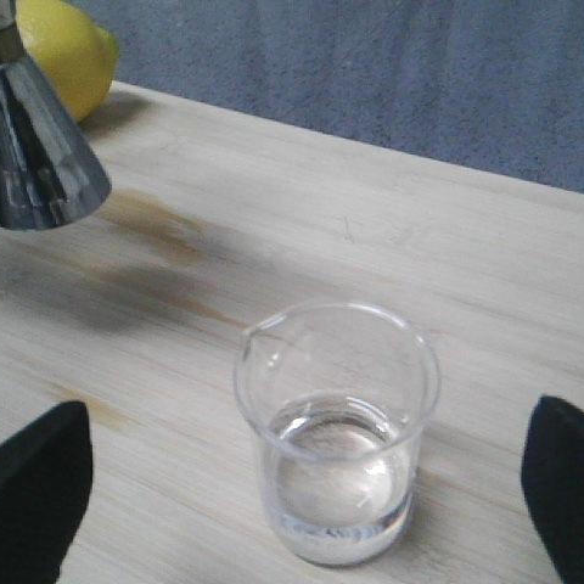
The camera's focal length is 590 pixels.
Input: If the hand keeps moving straight where it points, how far until the fingertips are level with the jigger at (35, 159)?
Output: 90 mm
Input: In the robot's wrist image, does the tool tip move up or down to aim at the jigger at (35, 159)?
Output: up
Input: Is the jigger at (35, 159) further left than the gripper is? Yes or no?
Output: yes
